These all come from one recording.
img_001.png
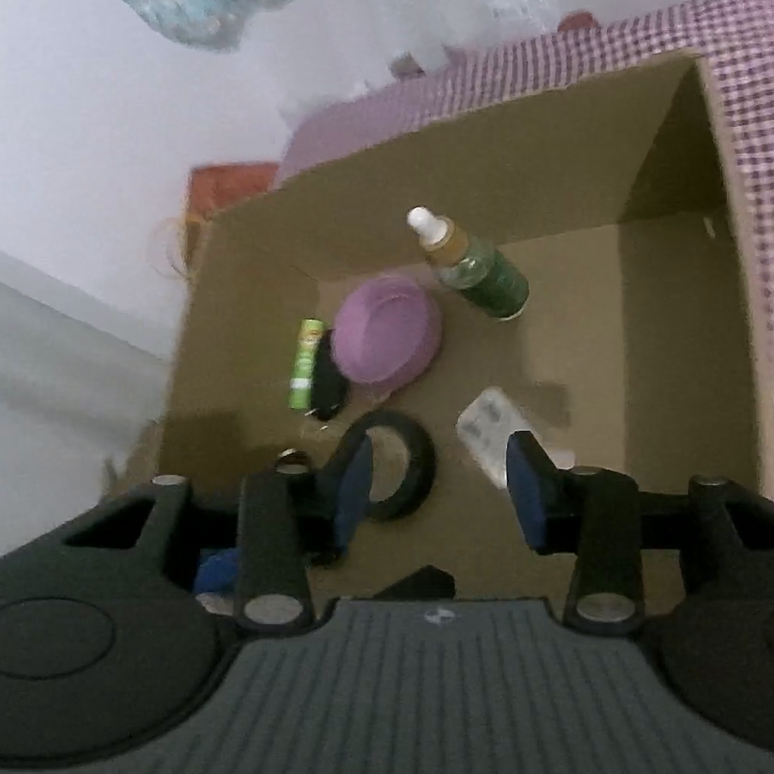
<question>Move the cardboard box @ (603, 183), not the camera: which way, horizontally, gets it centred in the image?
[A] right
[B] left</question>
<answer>[B]</answer>
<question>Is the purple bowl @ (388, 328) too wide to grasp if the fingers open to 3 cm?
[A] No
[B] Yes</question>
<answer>[B]</answer>
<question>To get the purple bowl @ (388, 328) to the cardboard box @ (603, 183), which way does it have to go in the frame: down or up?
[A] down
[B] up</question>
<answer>[B]</answer>
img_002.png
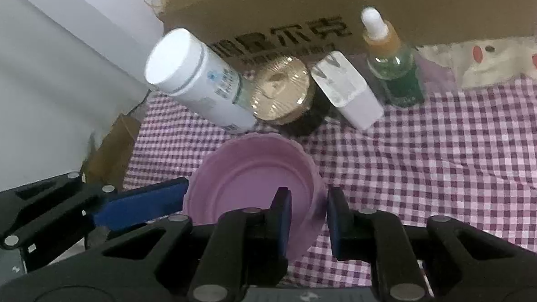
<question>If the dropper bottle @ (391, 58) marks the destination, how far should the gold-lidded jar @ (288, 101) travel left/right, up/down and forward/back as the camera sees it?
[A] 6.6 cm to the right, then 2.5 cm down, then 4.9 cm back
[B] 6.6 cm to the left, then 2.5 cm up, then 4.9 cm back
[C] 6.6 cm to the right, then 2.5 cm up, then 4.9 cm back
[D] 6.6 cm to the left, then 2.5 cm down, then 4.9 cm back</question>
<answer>[C]</answer>
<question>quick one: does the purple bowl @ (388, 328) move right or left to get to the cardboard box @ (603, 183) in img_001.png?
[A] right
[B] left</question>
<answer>[A]</answer>
